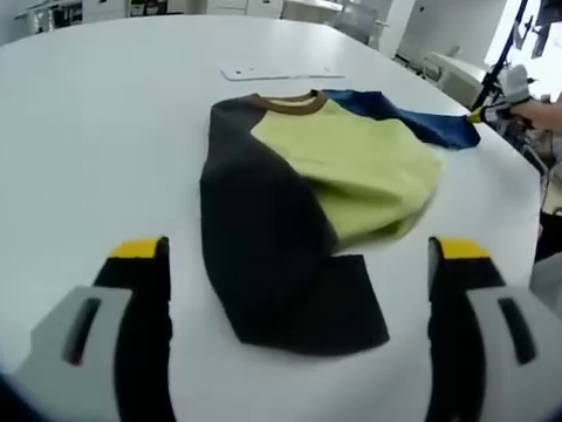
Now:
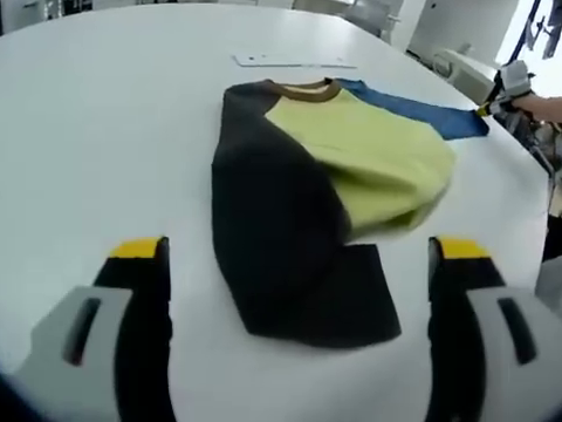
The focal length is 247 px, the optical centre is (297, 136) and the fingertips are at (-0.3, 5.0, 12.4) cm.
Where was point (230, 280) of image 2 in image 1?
[220, 293]
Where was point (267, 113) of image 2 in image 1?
[253, 128]
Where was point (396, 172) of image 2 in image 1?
[381, 184]
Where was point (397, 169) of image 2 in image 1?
[382, 180]
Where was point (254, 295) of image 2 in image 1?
[244, 307]
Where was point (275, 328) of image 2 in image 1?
[265, 337]
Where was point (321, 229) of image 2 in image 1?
[307, 241]
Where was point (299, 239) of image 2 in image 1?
[285, 253]
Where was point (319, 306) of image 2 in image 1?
[307, 316]
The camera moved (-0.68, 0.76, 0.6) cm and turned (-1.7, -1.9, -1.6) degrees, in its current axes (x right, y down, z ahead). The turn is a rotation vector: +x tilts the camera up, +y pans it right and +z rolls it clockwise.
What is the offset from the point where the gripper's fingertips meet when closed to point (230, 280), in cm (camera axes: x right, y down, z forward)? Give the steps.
Same point in image 1: (220, 293)
Lens distortion: too large to triangulate
Depth by eye ≈ 13.8 cm
Right of the camera ≈ -4.4 cm
Down from the camera ≈ 9.5 cm
From the fingertips = (right, down, depth) - fingertips = (-4.4, 9.5, 13.8) - (-0.3, 5.0, 12.4) = (-4.1, 4.5, 1.4) cm
Is that point where the fingertips would close? no
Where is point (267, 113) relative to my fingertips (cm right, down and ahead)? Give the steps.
Same point in image 1: (253, 128)
Lens distortion: small
Without the rotation = (253, 128) rotated by (1.7, 1.9, 1.6) degrees = (262, 120)
Disparity in y = 120 - 113 = 7 px, too small to triangulate
Depth by eye ≈ 31.4 cm
Right of the camera = (x - centre x) * depth / focal length = (267 - 297) * 31.4 / 247 = -3.8 cm
Down from the camera = (y - centre y) * depth / focal length = (113 - 136) * 31.4 / 247 = -2.9 cm
From the fingertips = (right, down, depth) - fingertips = (-3.8, -2.9, 31.4) - (-0.3, 5.0, 12.4) = (-3.5, -7.9, 19.0) cm
Is that point where the fingertips would close? no
